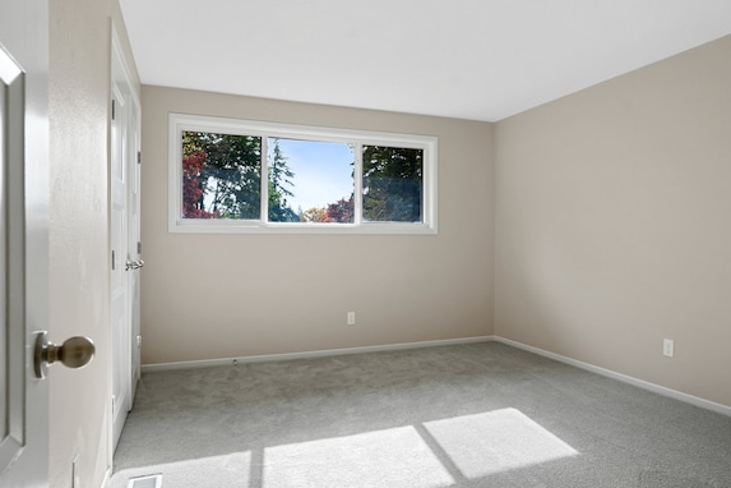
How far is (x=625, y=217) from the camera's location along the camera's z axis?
364 cm

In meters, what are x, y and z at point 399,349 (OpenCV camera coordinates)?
(0.35, 1.07, 4.71)

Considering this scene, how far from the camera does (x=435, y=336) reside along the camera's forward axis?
4.92 metres

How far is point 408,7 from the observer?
8.61ft

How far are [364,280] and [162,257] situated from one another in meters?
1.85

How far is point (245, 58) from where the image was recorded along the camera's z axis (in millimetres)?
3340

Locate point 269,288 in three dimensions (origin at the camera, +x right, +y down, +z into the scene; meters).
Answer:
(-0.88, 0.40, 4.29)

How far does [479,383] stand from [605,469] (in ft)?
4.55

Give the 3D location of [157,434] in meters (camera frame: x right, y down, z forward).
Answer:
(-1.18, 1.09, 2.66)

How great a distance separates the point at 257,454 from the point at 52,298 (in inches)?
59.2

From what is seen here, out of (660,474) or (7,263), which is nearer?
(7,263)

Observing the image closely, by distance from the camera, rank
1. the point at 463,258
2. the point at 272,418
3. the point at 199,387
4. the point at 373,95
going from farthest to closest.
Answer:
the point at 463,258 > the point at 373,95 > the point at 199,387 > the point at 272,418

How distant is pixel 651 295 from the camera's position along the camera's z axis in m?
3.43

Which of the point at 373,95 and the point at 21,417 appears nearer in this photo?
the point at 21,417

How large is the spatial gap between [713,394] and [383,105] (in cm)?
346

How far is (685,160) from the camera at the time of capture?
320cm

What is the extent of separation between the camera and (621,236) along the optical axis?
367cm

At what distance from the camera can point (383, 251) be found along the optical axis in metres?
4.72

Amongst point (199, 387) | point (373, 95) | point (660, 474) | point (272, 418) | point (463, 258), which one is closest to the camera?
point (660, 474)

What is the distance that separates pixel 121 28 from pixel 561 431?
3436 mm

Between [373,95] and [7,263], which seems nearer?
[7,263]

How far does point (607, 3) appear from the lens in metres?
2.57

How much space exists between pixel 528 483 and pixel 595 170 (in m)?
2.75
